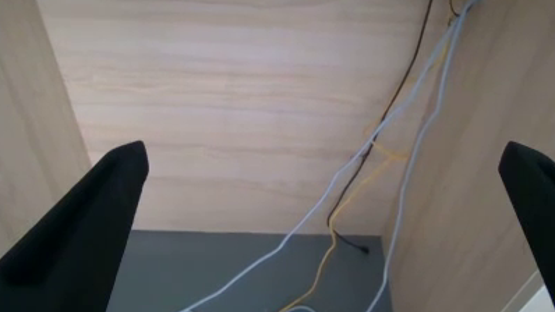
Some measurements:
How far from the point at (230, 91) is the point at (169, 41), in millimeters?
Straight line: 144 millimeters.
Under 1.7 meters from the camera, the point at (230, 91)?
yes
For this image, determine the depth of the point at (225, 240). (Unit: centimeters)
Close to 118.5 centimeters.
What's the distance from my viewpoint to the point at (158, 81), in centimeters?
89.5 centimeters, roughly.
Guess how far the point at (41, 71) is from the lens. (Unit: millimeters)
Close to 818 millimeters.
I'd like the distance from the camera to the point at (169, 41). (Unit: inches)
I'd say 33.0 inches.
